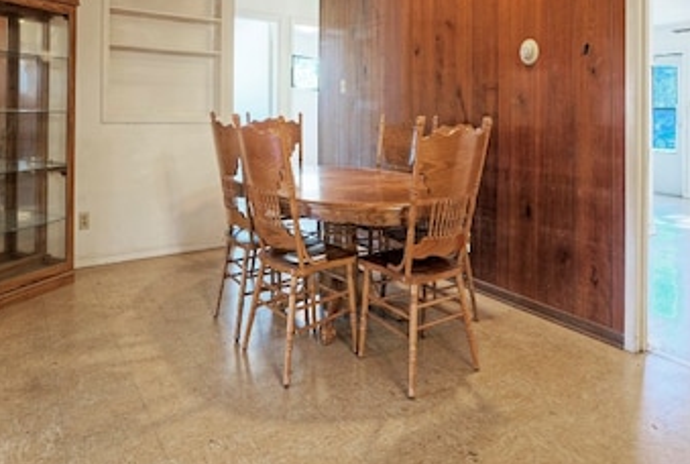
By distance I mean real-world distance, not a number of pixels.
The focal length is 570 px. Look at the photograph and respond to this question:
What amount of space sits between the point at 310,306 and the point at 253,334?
410 mm

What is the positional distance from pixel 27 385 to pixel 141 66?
2632 mm

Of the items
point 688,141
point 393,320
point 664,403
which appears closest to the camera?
point 664,403

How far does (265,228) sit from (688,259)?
350 cm

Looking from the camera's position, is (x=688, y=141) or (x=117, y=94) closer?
(x=117, y=94)

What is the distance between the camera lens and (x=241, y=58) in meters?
6.05

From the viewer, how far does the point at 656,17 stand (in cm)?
688

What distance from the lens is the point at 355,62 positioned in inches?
174

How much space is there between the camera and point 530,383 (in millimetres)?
2394

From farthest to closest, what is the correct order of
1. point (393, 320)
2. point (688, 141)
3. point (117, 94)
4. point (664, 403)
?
point (688, 141)
point (117, 94)
point (393, 320)
point (664, 403)

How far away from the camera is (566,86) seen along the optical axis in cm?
283

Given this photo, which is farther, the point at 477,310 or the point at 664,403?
the point at 477,310

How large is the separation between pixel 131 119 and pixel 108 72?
36 cm

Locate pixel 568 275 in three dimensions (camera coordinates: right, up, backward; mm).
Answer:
(1163, -212, -2979)

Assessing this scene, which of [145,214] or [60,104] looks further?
[145,214]

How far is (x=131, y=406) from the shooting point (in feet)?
7.42

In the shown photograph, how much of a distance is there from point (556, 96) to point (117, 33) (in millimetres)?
3113

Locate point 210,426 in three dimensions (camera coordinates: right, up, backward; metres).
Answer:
(-0.46, -0.65, -2.12)

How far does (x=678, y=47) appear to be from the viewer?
24.5 feet

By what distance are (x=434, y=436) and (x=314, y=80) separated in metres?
5.04

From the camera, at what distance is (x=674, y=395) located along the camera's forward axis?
2.30 metres

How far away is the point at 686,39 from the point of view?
7.32m

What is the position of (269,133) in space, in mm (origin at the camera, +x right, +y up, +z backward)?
(-309, 419, -2360)
